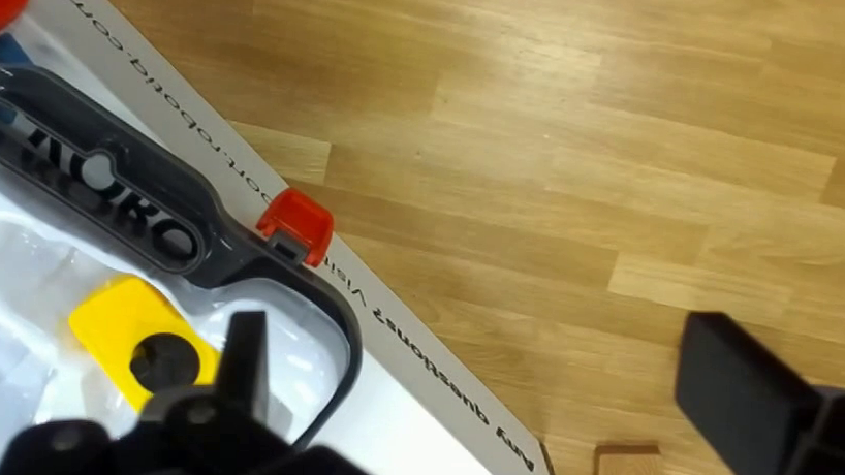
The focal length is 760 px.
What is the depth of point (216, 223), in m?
0.31
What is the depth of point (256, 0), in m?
0.43
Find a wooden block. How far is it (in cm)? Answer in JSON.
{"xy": [627, 464], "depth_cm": 50.4}
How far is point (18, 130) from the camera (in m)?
0.31
